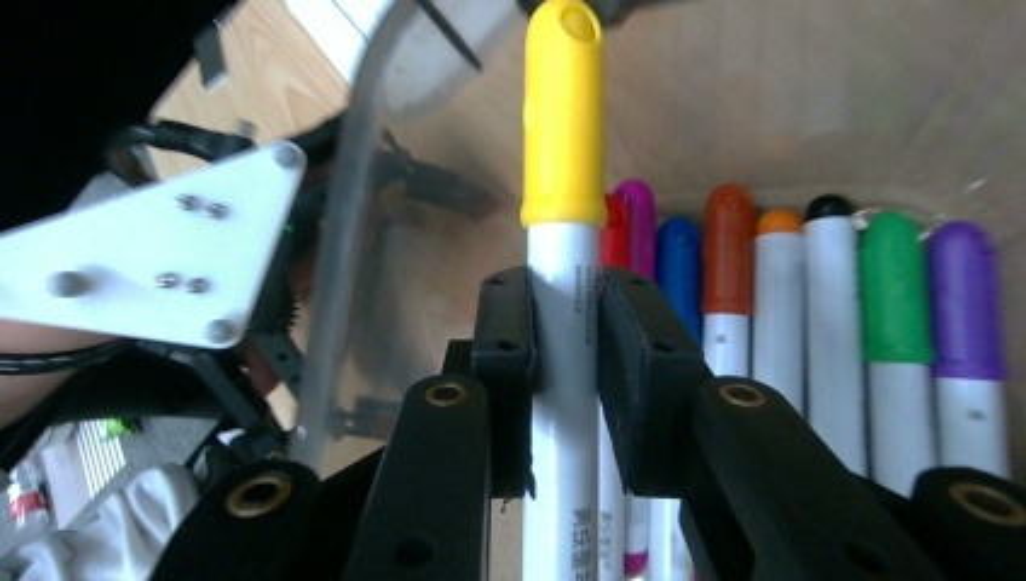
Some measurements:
Prompt: Looking at this picture, how long is the green cap at <891, 257> (meters)? Number only.
Response: 0.046

